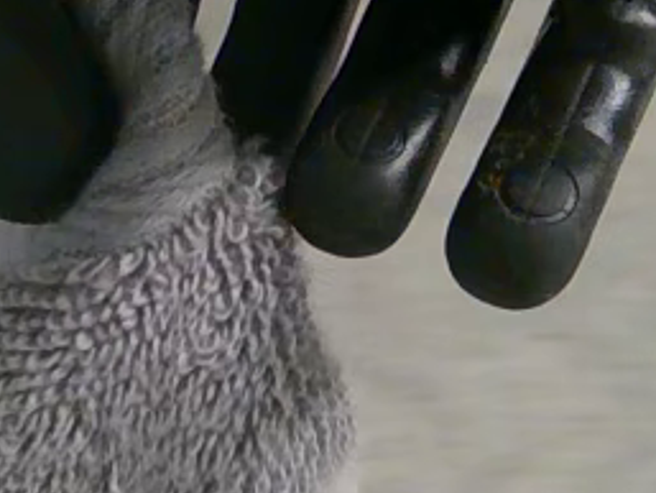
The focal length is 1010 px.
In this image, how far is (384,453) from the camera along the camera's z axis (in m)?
0.600

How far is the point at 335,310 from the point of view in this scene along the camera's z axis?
1.994ft

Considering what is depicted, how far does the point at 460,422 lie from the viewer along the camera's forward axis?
0.600 metres

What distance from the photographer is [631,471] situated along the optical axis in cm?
59.6

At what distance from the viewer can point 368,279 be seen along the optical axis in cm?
60.8

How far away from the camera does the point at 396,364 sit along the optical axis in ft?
1.979

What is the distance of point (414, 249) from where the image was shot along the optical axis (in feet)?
1.996
